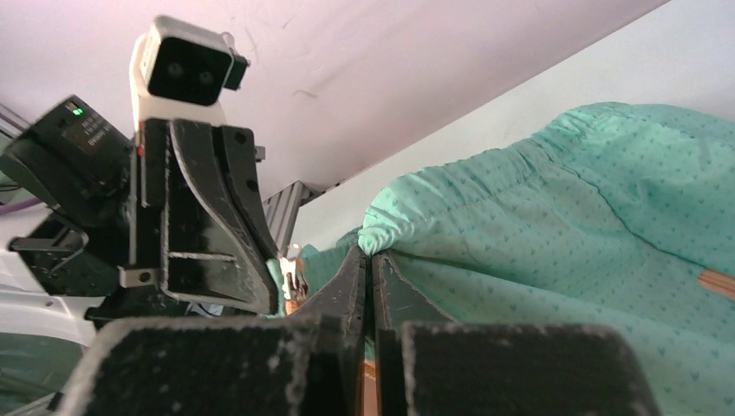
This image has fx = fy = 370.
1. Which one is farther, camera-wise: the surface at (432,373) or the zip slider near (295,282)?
the zip slider near (295,282)
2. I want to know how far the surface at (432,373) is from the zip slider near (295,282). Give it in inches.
5.8 in
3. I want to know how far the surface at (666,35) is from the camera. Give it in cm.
34.7 cm
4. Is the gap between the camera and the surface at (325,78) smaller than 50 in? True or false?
true
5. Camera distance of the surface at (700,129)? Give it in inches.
9.7 in
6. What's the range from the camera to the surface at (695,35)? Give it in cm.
32.8 cm
